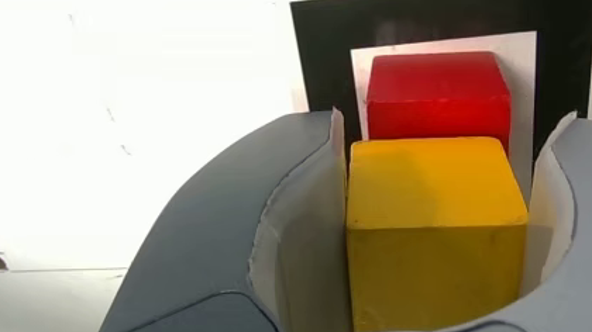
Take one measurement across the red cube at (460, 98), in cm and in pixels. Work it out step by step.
True span ≈ 4.2 cm
Opposite edges: (366, 88), (512, 105)
Span in pixels = √((512 - 366)² + (105 - 88)²) = 147 px
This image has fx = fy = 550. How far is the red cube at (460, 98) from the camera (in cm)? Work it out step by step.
Distance from the camera = focal length × true span / span in pixels = 550 × 4.2 / 147 = 15.7 cm
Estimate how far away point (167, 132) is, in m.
0.214
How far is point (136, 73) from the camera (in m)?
0.202
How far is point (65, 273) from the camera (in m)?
0.259
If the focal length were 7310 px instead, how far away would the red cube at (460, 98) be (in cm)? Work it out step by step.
Distance from the camera = focal length × true span / span in pixels = 7310 × 4.2 / 147 = 208.9 cm
